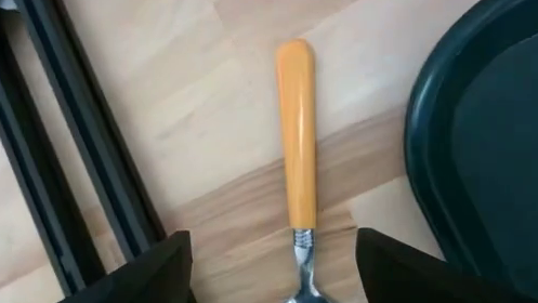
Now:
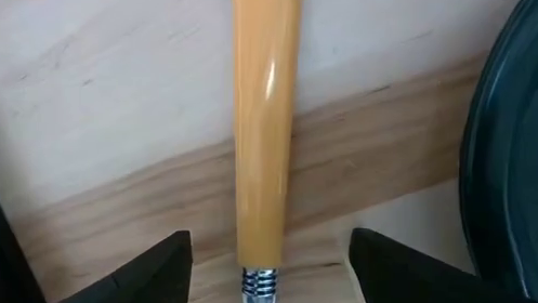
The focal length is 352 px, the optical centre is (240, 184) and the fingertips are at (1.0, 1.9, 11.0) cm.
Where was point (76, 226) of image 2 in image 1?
[195, 217]
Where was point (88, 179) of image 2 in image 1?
[201, 188]
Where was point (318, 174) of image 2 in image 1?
[335, 173]
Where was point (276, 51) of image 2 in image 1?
[303, 108]
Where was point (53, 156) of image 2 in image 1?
[183, 177]
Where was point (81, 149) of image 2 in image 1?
[198, 172]
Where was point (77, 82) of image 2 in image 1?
[196, 135]
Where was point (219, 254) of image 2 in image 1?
[279, 228]
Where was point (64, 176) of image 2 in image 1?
[188, 188]
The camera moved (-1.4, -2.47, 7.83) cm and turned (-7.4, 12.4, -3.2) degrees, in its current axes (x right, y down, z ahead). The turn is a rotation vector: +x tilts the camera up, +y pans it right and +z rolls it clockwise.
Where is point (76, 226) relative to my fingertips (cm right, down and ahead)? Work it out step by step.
In image 1: (195, 217)
Lens distortion: small
Without the rotation = (195, 217) rotated by (7.4, -12.4, 3.2) degrees = (114, 167)
Parallax in y = 167 - 226 = -59 px
Pixels from centre = 167 - 184 = -17 px
Depth = (focal length * move down - pixels from centre * move ahead) / parallax = (352 * (-2.47) - (-17) * 7.83) / (-59) = (-869.44 - (-133.11)) / (-59) = -736.33 / (-59) = 12.5 cm
Right of the camera = (x - centre x) * depth / focal length = (76 - 240) * 12.5 / 352 = -5.8 cm
Down from the camera = (y - centre y) * depth / focal length = (226 - 184) * 12.5 / 352 = 1.5 cm
Offset = (right, down, depth) - fingertips = (-5.8, 1.5, 12.5) - (1.0, 1.9, 11.0) = (-6.8, -0.4, 1.5) cm
Is that point where the fingertips would close? no
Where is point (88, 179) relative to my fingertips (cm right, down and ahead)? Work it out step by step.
In image 1: (201, 188)
Lens distortion: small
Without the rotation = (201, 188) rotated by (7.4, -12.4, 3.2) degrees = (121, 137)
Parallax in y = 137 - 179 = -42 px
Pixels from centre = 137 - 184 = -47 px
Depth = (focal length * move down - pixels from centre * move ahead) / parallax = (352 * (-2.47) - (-47) * 7.83) / (-42) = (-869.44 - (-368.01)) / (-42) = -501.43 / (-42) = 11.9 cm
Right of the camera = (x - centre x) * depth / focal length = (88 - 240) * 11.9 / 352 = -5.1 cm
Down from the camera = (y - centre y) * depth / focal length = (179 - 184) * 11.9 / 352 = -0.2 cm
Offset = (right, down, depth) - fingertips = (-5.1, -0.2, 11.9) - (1.0, 1.9, 11.0) = (-6.1, -2.1, 0.9) cm
Is that point where the fingertips would close? no
